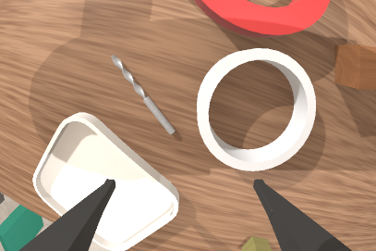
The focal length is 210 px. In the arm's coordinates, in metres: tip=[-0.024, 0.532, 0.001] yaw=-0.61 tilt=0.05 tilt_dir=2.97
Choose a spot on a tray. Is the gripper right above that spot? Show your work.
Tray: at (89, 169)
Spot straight below the gripper: (186, 159)
Error right in the image ≈ -0.094 m
Error up in the image ≈ -0.014 m
Image right, in the arm's axes = (cos(yaw), sin(yaw)) = (cos(-0.61), sin(-0.61)) = (0.820, -0.573)
Image up, in the arm's axes = (-sin(yaw), cos(yaw)) = (0.573, 0.820)
Move = error right * image right + error up * image up = -0.094 * (0.820, -0.573) + (-0.014) * (0.573, 0.820) = (-0.085, 0.042) m
Target = tip + move = (-0.024, 0.532) + (-0.085, 0.042) = (-0.109, 0.574) m
Distance to move = sqrt((-0.085)^2 + 0.042^2) = 0.095 m
Lined up (within 0.02 m)? 0.095 >= 0.02, so no
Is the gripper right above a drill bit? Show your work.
Drill bit: at (146, 98)
Spot straight below the gripper: (186, 159)
Error right in the image ≈ -0.031 m
Error up in the image ≈ 0.054 m
Image right, in the arm's axes = (cos(yaw), sin(yaw)) = (cos(-0.61), sin(-0.61)) = (0.820, -0.573)
Image up, in the arm's axes = (-sin(yaw), cos(yaw)) = (0.573, 0.820)
Move = error right * image right + error up * image up = -0.031 * (0.820, -0.573) + 0.054 * (0.573, 0.820) = (0.006, 0.062) m
Target = tip + move = (-0.024, 0.532) + (0.006, 0.062) = (-0.018, 0.594) m
Distance to move = sqrt(0.006^2 + 0.062^2) = 0.062 m
Lined up (within 0.02 m)? 0.062 >= 0.02, so no
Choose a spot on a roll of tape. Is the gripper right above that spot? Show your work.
Roll of tape: at (286, 138)
Spot straight below the gripper: (186, 159)
Error right in the image ≈ 0.084 m
Error up in the image ≈ 0.025 m
Image right, in the arm's axes = (cos(yaw), sin(yaw)) = (cos(-0.61), sin(-0.61)) = (0.820, -0.573)
Image up, in the arm's axes = (-sin(yaw), cos(yaw)) = (0.573, 0.820)
Move = error right * image right + error up * image up = 0.084 * (0.820, -0.573) + 0.025 * (0.573, 0.820) = (0.083, -0.028) m
Target = tip + move = (-0.024, 0.532) + (0.083, -0.028) = (0.059, 0.504) m
Distance to move = sqrt(0.083^2 + (-0.028)^2) = 0.088 m
Lined up (within 0.02 m)? 0.088 >= 0.02, so no
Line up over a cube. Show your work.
Cube: at (256, 250)
Spot straight below the gripper: (186, 159)
Error right in the image ≈ 0.077 m
Error up in the image ≈ -0.103 m
Image right, in the arm's axes = (cos(yaw), sin(yaw)) = (cos(-0.61), sin(-0.61)) = (0.820, -0.573)
Image up, in the arm's axes = (-sin(yaw), cos(yaw)) = (0.573, 0.820)
Move = error right * image right + error up * image up = 0.077 * (0.820, -0.573) + (-0.103) * (0.573, 0.820) = (0.004, -0.129) m
Target = tip + move = (-0.024, 0.532) + (0.004, -0.129) = (-0.020, 0.403) m
Distance to move = sqrt(0.004^2 + (-0.129)^2) = 0.129 m
Lined up already (within 0.02 m)? 0.129 >= 0.02, so no
